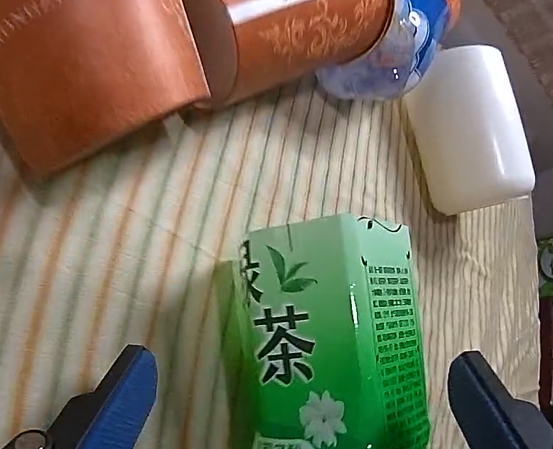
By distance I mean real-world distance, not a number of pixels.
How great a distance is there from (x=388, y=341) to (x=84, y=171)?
4.13 inches

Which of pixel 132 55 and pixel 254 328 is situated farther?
pixel 254 328

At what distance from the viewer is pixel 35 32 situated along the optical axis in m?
0.079

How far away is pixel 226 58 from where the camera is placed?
0.406ft

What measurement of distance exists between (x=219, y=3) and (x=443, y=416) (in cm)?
24.6

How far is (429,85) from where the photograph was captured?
244 millimetres

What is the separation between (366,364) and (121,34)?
101mm

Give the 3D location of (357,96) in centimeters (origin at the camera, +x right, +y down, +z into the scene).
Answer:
(4.0, -6.4, 21.3)

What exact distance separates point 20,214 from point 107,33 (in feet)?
0.197

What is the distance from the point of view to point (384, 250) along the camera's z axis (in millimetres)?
128

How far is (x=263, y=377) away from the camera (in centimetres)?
12.2

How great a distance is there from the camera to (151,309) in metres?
0.135

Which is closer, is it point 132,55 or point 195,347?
point 132,55

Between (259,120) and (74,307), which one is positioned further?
(259,120)

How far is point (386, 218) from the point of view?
235 mm

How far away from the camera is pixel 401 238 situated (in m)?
0.136

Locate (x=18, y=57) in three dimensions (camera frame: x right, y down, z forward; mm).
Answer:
(-57, -37, 81)
